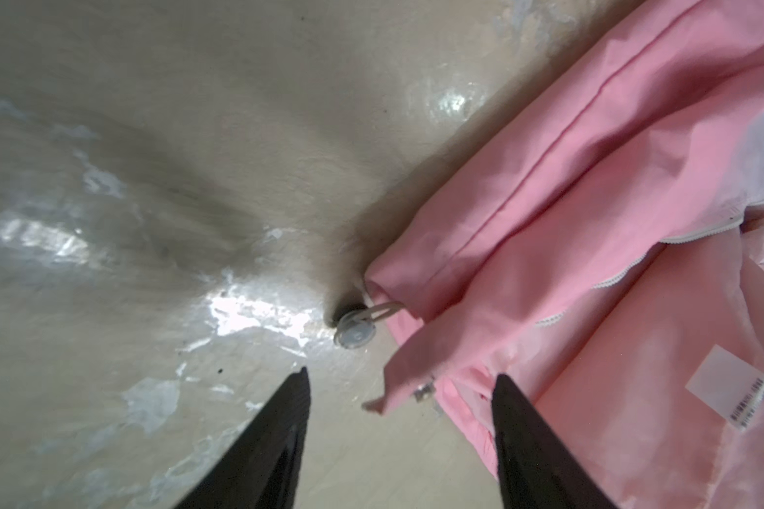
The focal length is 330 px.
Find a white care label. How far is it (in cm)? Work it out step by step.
Location: (729, 385)
Edges: (713, 409), (744, 361)
Size in the image = sqrt((744 - 713)**2 + (409 - 361)**2) = 57 px
Actual size ~ 3.6 cm
Depth = focal length * actual size / size in the image = 330 * 3.6 / 57 = 20.8 cm
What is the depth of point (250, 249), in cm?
10.8
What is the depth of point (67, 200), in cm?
8.1
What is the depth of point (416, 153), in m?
0.130
